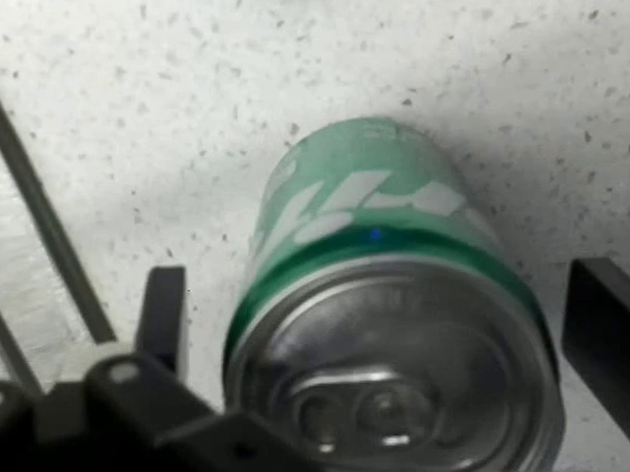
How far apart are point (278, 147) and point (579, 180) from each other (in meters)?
0.08

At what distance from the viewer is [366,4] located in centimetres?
21.7

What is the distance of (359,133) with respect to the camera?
20.7 cm

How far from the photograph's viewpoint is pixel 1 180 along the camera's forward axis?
8.97 inches

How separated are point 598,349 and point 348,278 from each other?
5.5 cm

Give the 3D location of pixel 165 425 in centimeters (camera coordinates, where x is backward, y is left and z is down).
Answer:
(-10.3, 1.9, 2.4)

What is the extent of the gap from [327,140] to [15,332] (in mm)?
115

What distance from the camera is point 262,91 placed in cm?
22.3

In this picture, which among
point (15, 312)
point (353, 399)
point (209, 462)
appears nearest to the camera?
point (209, 462)

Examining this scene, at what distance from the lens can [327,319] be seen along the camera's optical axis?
13.3cm

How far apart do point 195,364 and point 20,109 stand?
93 mm

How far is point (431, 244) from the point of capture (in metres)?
0.14

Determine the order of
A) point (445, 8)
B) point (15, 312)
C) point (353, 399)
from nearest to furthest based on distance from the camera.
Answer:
point (353, 399) → point (445, 8) → point (15, 312)

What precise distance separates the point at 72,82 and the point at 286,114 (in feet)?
0.20

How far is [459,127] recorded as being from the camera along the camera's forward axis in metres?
0.23

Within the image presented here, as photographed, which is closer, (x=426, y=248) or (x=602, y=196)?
(x=426, y=248)

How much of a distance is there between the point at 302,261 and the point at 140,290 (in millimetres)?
115

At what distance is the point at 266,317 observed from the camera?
0.443 feet

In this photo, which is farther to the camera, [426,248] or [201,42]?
[201,42]

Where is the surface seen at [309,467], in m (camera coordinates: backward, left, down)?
(-0.093, 0.001, 0.026)

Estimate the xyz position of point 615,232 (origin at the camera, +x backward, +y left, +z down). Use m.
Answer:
(-0.236, -0.082, -0.001)

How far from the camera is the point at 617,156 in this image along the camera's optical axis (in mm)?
230

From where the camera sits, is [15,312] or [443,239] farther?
[15,312]
